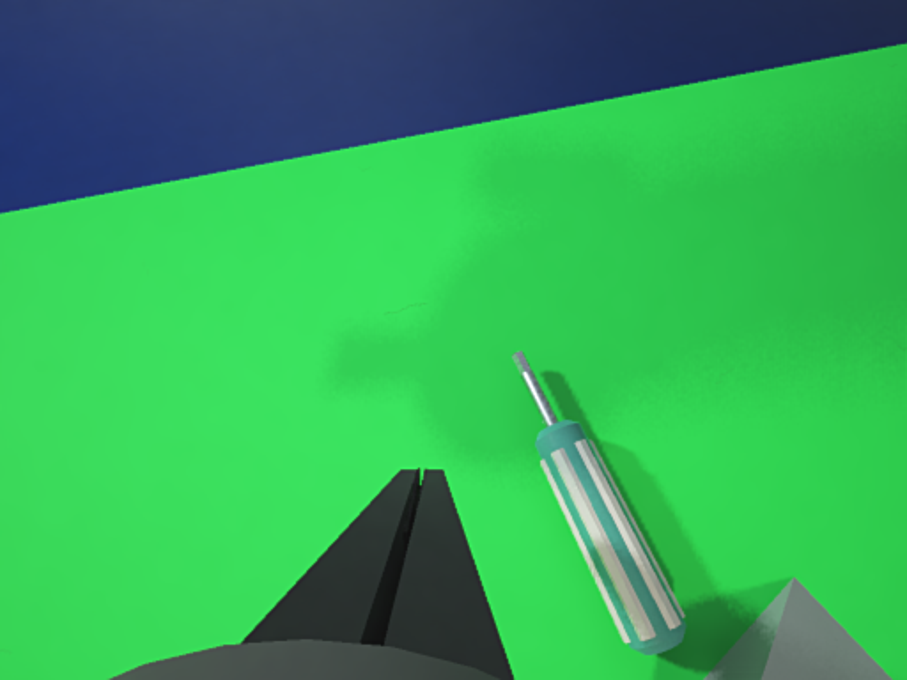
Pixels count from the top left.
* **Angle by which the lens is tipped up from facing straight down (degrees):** 29°
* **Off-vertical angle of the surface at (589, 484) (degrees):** 83°
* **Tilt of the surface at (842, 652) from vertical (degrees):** 60°
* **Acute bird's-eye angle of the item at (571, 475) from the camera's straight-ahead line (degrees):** 24°
